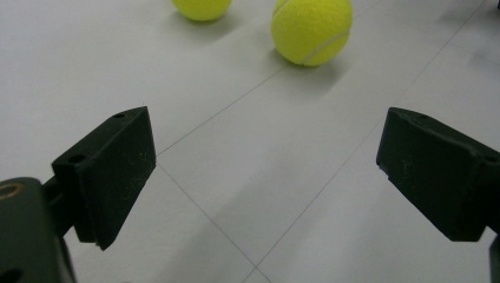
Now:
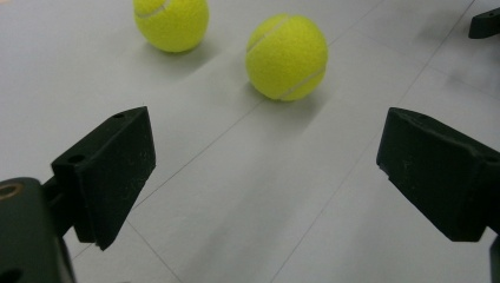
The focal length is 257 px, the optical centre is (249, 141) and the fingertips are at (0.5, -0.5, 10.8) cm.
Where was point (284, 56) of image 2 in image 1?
[311, 14]
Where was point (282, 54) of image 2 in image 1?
[309, 13]
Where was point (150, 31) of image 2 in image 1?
[180, 1]
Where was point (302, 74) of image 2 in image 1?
[327, 34]
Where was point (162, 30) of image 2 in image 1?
out of view
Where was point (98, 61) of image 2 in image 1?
[128, 28]
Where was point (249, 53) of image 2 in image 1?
[276, 15]
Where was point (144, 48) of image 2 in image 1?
[173, 17]
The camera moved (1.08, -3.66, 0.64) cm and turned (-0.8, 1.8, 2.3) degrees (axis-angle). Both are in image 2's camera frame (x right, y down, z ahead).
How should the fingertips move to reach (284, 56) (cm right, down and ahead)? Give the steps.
In image 1: (311, 14)
Lens distortion: small
Without the rotation = (311, 14) rotated by (0.8, -1.8, -2.3) degrees = (298, 8)
Shift in y = 8 - 56 = -48 px
Pixels from centre = 8 - 141 = -133 px
Depth = (focal length * move down - pixels from centre * move ahead) / shift = (257 * (-3.66) - (-133) * 0.64) / (-48) = (-940.62 - (-85.12)) / (-48) = -855.5 / (-48) = 17.8 cm
Right of the camera = (x - centre x) * depth / focal length = (284 - 249) * 17.8 / 257 = 2.4 cm
Down from the camera = (y - centre y) * depth / focal length = (56 - 141) * 17.8 / 257 = -5.9 cm
From the fingertips = (right, down, depth) - fingertips = (2.4, -5.9, 17.8) - (0.5, -0.5, 10.8) = (1.9, -5.4, 7.0) cm
Is that point where the fingertips would close? no
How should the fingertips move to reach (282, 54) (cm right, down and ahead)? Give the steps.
In image 1: (309, 13)
Lens distortion: small
Without the rotation = (309, 13) rotated by (0.8, -1.8, -2.3) degrees = (296, 7)
Shift in y = 7 - 54 = -47 px
Pixels from centre = 7 - 141 = -134 px
Depth = (focal length * move down - pixels from centre * move ahead) / shift = (257 * (-3.66) - (-134) * 0.64) / (-47) = (-940.62 - (-85.76)) / (-47) = -854.86 / (-47) = 18.2 cm
Right of the camera = (x - centre x) * depth / focal length = (282 - 249) * 18.2 / 257 = 2.3 cm
Down from the camera = (y - centre y) * depth / focal length = (54 - 141) * 18.2 / 257 = -6.2 cm
From the fingertips = (right, down, depth) - fingertips = (2.3, -6.2, 18.2) - (0.5, -0.5, 10.8) = (1.8, -5.7, 7.4) cm
Is that point where the fingertips would close? no
